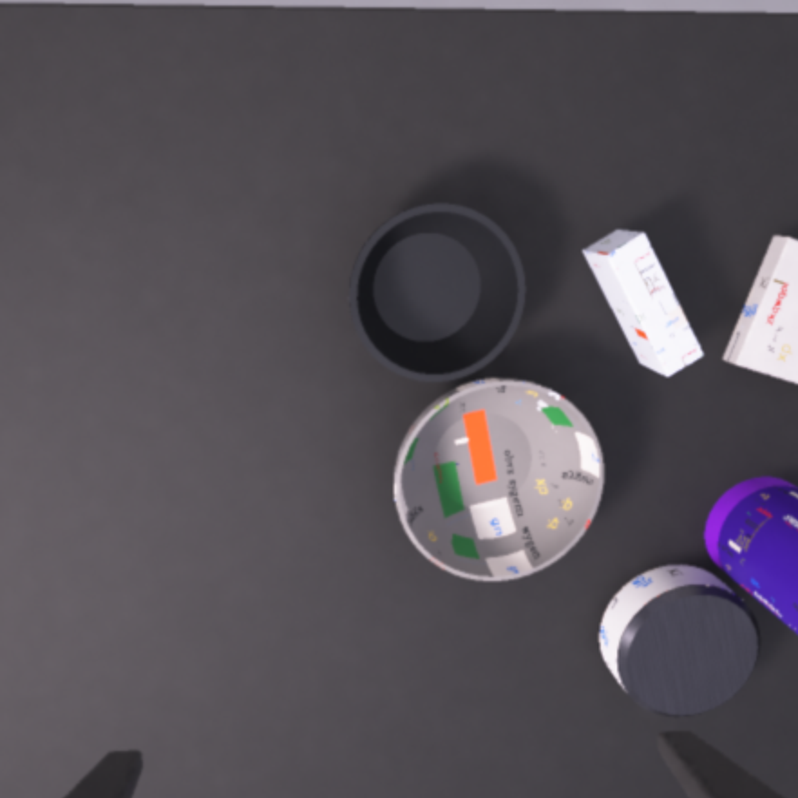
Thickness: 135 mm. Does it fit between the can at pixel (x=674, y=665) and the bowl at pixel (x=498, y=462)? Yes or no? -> no
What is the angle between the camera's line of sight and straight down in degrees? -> 16°
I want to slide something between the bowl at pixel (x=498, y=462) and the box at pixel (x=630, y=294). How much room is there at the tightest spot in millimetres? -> 48 mm
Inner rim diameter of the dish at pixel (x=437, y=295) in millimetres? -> 81 mm
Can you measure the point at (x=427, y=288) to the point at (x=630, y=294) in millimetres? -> 102 mm
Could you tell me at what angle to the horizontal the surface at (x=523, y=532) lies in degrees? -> 50°
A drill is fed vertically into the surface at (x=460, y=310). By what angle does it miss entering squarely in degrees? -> 1°
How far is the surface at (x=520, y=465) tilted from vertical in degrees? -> 89°
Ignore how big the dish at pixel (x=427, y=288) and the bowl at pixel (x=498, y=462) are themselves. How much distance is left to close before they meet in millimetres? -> 5 mm
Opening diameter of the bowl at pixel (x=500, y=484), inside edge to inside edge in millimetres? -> 105 mm
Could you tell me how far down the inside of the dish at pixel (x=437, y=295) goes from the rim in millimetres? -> 30 mm
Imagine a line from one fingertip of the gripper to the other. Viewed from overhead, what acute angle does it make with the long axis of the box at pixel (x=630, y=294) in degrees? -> 61°
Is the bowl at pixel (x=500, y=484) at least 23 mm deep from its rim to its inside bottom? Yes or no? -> yes
